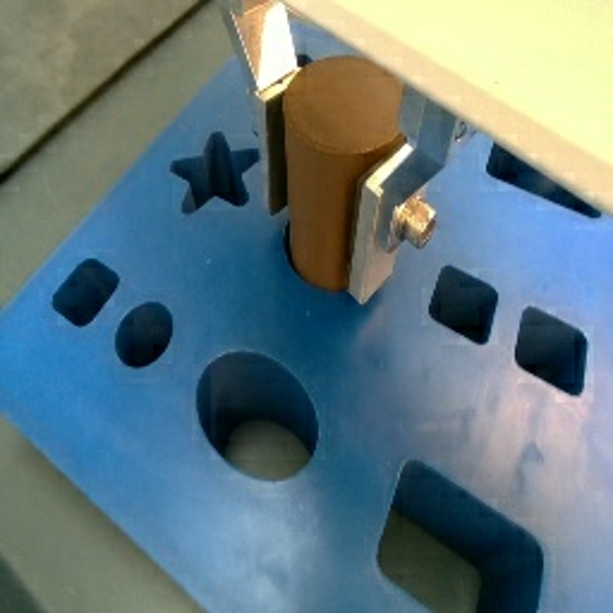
Input: how far away is the surface at (185, 551) from the camera in this shot
Round it. Say it as you would aloud.
Output: eleven centimetres
Input: Which lies at the greater depth: the surface at (46, 266) or the surface at (556, 401)?
Output: the surface at (46, 266)
Input: Estimate the true distance between the surface at (403, 39) and the surface at (20, 377). Round it. Say it as you would aloud.
Output: sixteen centimetres
Input: the surface at (202, 111) vs the surface at (20, 377), which is further away
Output: the surface at (202, 111)
